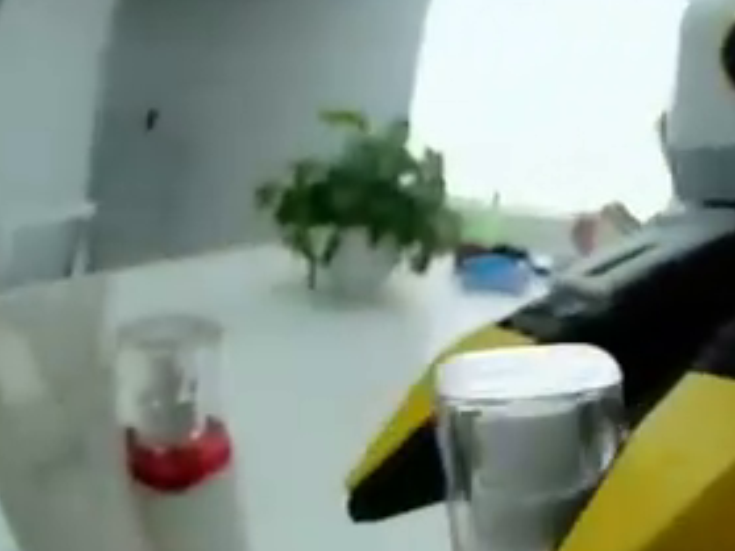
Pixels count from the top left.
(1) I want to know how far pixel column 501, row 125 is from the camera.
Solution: 2397 millimetres
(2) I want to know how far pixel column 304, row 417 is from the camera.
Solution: 514 millimetres
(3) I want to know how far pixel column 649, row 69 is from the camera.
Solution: 2082 millimetres
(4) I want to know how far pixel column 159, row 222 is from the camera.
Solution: 3307 millimetres
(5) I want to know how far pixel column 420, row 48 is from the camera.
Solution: 2537 millimetres
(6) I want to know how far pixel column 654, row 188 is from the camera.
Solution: 2124 millimetres
